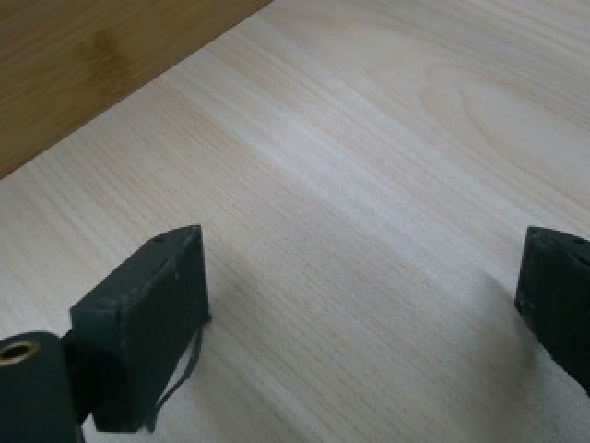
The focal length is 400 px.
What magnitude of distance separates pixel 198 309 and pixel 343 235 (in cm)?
5.2

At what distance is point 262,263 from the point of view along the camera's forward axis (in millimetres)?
125

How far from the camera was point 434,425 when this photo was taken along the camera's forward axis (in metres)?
0.10

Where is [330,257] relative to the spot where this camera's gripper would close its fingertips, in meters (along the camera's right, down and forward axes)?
(-0.006, 0.005, 0.011)

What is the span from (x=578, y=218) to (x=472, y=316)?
48 mm

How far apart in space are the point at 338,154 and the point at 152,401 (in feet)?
0.32

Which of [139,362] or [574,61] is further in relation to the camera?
[574,61]

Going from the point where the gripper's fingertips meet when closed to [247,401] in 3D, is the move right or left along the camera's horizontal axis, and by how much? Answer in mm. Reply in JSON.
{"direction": "left", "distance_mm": 30}

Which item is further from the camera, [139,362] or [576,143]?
[576,143]

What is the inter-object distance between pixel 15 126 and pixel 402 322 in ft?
0.50

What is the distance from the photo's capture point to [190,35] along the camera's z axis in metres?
0.17

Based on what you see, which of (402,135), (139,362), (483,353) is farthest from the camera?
(402,135)

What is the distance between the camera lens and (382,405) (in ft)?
0.33

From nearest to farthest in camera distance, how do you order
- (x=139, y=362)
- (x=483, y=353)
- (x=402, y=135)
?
(x=139, y=362)
(x=483, y=353)
(x=402, y=135)

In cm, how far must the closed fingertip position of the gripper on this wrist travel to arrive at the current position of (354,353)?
3.0

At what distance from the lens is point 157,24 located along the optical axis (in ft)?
0.54

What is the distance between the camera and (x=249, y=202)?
0.447 ft

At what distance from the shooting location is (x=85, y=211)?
144 mm

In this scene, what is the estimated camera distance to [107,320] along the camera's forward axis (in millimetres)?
63

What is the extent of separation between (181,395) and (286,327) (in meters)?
0.03

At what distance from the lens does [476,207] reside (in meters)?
0.12

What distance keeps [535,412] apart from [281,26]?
0.560 ft

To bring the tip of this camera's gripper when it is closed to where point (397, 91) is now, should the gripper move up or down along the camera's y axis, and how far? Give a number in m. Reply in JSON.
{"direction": "up", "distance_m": 0.057}

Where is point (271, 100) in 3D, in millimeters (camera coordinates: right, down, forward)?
(-9, -47, 158)

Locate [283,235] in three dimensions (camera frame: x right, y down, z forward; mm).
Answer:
(-4, 4, 128)

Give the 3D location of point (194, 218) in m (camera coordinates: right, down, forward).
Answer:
(-0.032, -0.001, 0.132)
